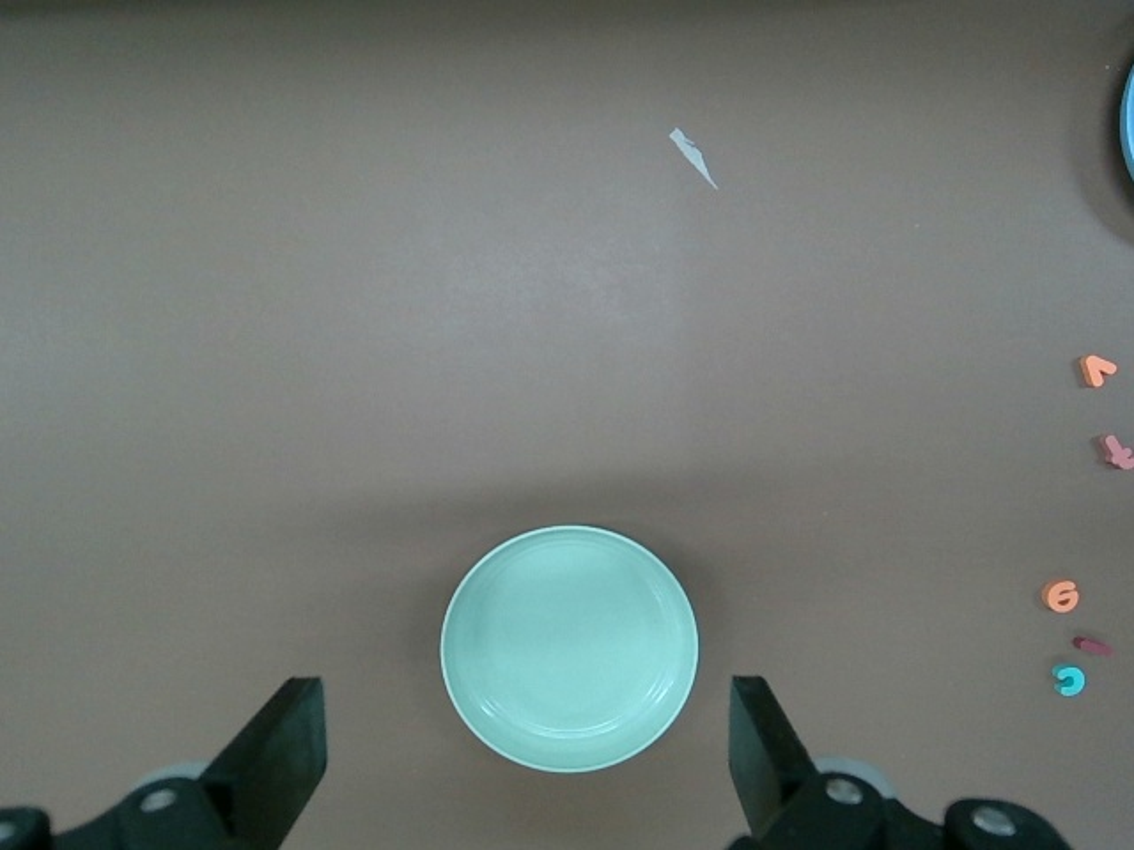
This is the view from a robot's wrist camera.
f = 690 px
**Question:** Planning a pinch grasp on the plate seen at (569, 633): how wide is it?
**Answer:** 19.6 cm

